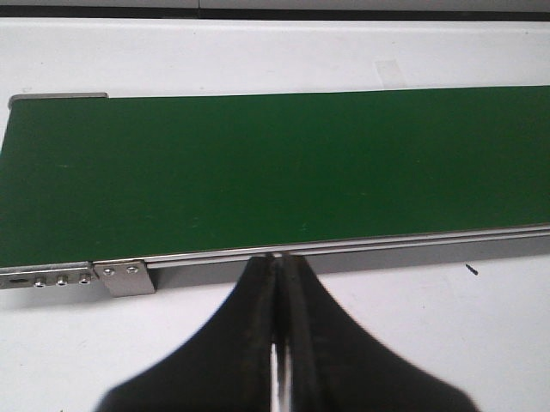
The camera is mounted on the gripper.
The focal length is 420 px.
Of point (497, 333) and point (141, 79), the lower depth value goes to point (497, 333).
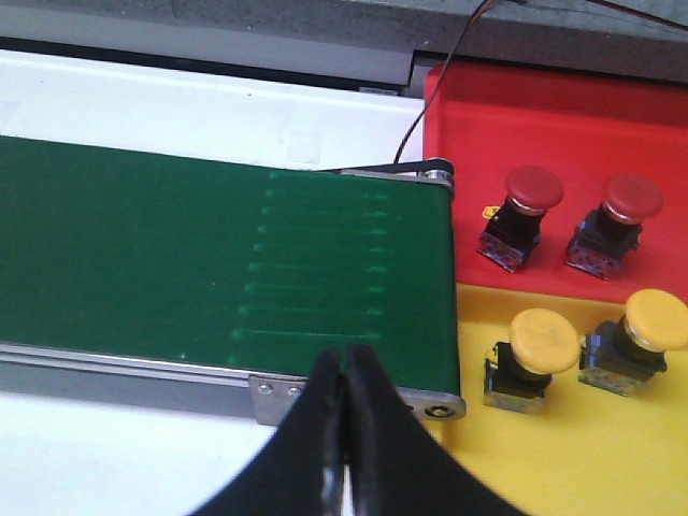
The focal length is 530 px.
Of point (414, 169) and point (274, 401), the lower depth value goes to point (274, 401).
